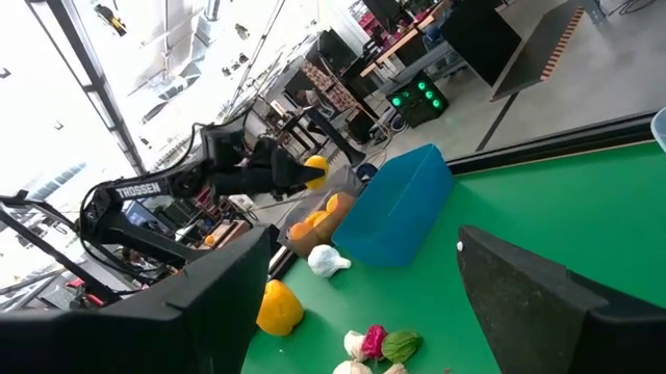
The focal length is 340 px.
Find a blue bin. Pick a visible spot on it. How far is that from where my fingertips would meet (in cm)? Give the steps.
Where the fingertips would meet: at (364, 242), depth ≈ 10.9 cm
Blue bin: at (380, 234), depth ≈ 42.7 cm
Ahead = object depth - fingertip depth = 42.7 - 10.9 = 31.8 cm
Right of the fingertips ≈ 5.1 cm
Down from the fingertips ≈ 4.3 cm
Total distance = √(ahead² + right² + down²) = √(31.8² + 5.1² + 4.3²) = 32.5 cm
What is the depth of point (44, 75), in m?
2.87
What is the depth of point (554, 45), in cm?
263.8
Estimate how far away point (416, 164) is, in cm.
55.3
